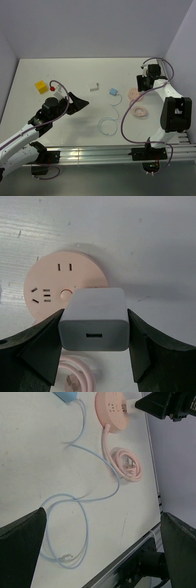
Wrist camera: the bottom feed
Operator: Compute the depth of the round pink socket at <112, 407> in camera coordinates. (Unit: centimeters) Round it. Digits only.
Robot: 48
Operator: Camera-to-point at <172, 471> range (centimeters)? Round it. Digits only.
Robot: 75
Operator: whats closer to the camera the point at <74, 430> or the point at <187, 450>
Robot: point at <74, 430>
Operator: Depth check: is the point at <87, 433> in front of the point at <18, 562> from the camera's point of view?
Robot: No.
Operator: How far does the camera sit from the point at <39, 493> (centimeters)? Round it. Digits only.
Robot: 34
